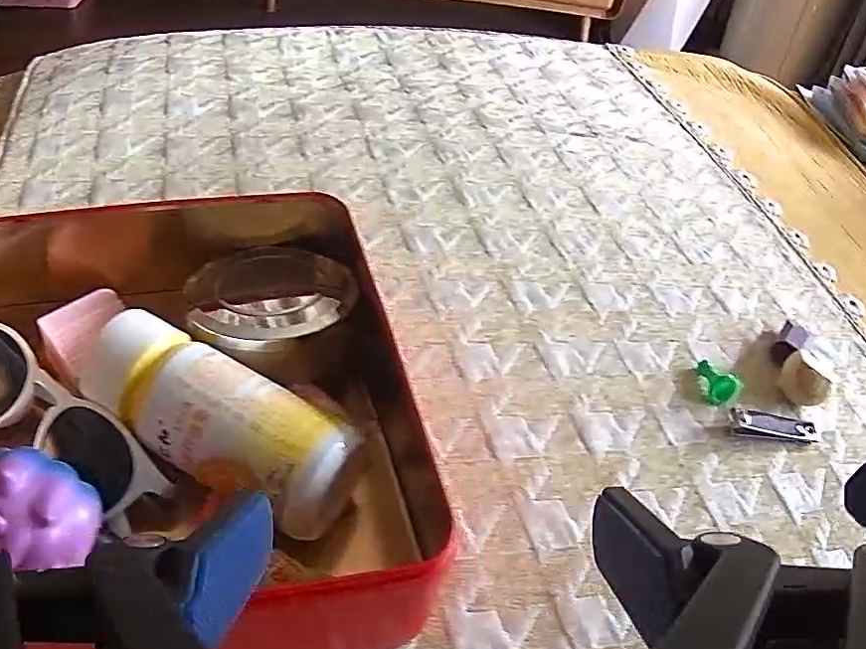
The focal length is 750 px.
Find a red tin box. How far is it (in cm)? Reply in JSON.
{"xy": [343, 591], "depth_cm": 20.1}
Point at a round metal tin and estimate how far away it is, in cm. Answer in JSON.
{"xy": [273, 298], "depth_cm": 30.4}
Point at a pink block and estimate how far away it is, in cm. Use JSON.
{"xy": [75, 333], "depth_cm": 30.1}
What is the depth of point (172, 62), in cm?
49.0
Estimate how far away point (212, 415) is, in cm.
24.5
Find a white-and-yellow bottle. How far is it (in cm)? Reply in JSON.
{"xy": [234, 417], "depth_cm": 24.5}
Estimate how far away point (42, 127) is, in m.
0.42
